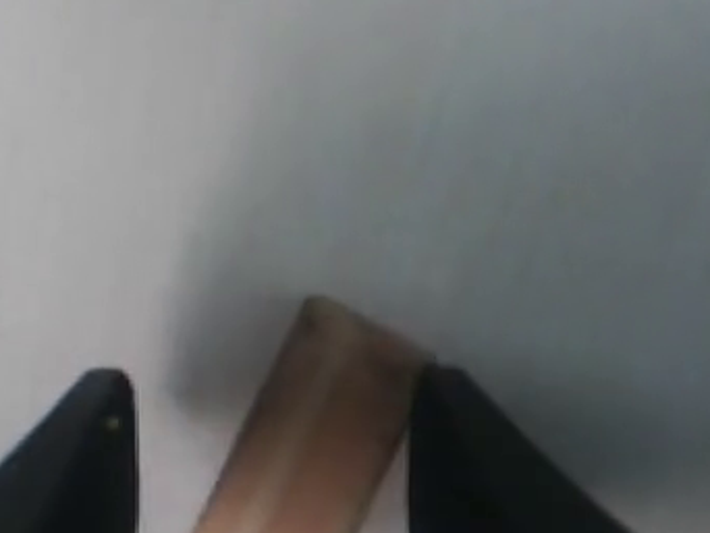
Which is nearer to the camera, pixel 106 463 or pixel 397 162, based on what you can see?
pixel 106 463

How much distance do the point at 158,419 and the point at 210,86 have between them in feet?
0.144

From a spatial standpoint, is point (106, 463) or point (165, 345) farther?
point (165, 345)

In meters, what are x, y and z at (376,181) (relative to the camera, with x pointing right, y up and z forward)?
(0.003, 0.010, 0.125)

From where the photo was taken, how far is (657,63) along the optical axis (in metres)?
0.116

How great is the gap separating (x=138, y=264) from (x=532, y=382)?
5.2 cm

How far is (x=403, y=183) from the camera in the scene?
0.124 metres

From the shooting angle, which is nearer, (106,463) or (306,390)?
(106,463)

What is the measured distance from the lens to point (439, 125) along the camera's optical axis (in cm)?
12.3

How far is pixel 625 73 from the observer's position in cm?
11.7

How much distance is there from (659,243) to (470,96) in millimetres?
27

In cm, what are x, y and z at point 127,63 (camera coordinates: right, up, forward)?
(-3.0, 2.7, 13.2)

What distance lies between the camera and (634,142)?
0.118 metres

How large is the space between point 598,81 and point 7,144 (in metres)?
0.078

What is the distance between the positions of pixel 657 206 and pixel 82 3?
7.8 cm

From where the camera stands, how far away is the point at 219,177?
0.427 feet

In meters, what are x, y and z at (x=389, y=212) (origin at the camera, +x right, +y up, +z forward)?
(0.004, 0.007, 0.125)

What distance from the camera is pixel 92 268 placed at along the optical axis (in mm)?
136

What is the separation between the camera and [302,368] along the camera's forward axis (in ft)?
0.403

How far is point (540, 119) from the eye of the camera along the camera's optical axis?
12.0 centimetres

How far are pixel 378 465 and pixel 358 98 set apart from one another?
0.144 ft
